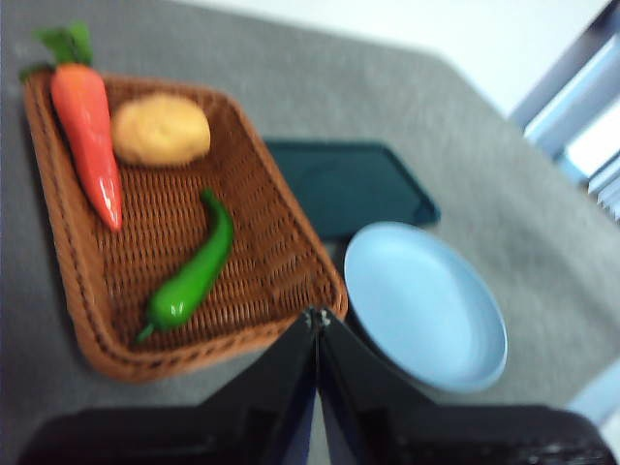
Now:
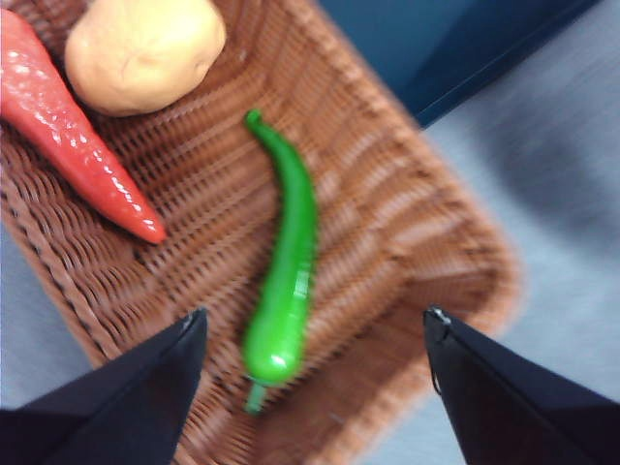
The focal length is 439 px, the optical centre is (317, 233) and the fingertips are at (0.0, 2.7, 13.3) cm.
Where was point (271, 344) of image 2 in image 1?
[174, 298]
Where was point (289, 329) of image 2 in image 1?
[189, 296]
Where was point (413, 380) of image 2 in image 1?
[267, 333]
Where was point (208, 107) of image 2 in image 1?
[181, 179]
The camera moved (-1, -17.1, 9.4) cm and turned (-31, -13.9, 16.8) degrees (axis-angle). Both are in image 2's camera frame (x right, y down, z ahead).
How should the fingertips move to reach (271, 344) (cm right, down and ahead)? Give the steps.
Match in image 1: (174, 298)
Lens distortion: small
With the camera's turn undone = (174, 298) rotated by (31, 13.9, -16.8) degrees = (271, 80)
Parallax in y = 80 - 344 = -264 px
Pixels from centre = 80 - 233 = -153 px
Depth = (focal length * move down - pixels from centre * move ahead) / parallax = (439 * (-17.1) - (-153) * 9.4) / (-264) = (-7506.9 - (-1438.2)) / (-264) = -6068.7 / (-264) = 23.0 cm
Right of the camera = (x - centre x) * depth / focal length = (271 - 317) * 23.0 / 439 = -2.4 cm
Down from the camera = (y - centre y) * depth / focal length = (344 - 233) * 23.0 / 439 = 5.8 cm
Offset = (right, down, depth) - fingertips = (-2.4, 5.8, 23.0) - (0.0, 2.7, 13.3) = (-2.4, 3.1, 9.7) cm
If I closed now, would that point be between the fingertips? no
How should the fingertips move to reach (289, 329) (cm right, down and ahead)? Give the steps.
Match in image 1: (189, 296)
Lens distortion: small
With the camera's turn undone = (189, 296) rotated by (31, 13.9, -16.8) degrees = (284, 73)
Parallax in y = 73 - 329 = -256 px
Pixels from centre = 73 - 233 = -160 px
Depth = (focal length * move down - pixels from centre * move ahead) / parallax = (439 * (-17.1) - (-160) * 9.4) / (-256) = (-7506.9 - (-1504)) / (-256) = -6002.9 / (-256) = 23.4 cm
Right of the camera = (x - centre x) * depth / focal length = (289 - 317) * 23.4 / 439 = -1.5 cm
Down from the camera = (y - centre y) * depth / focal length = (329 - 233) * 23.4 / 439 = 5.1 cm
Offset = (right, down, depth) - fingertips = (-1.5, 5.1, 23.4) - (0.0, 2.7, 13.3) = (-1.5, 2.4, 10.1) cm
If I closed now, would that point be between the fingertips? no
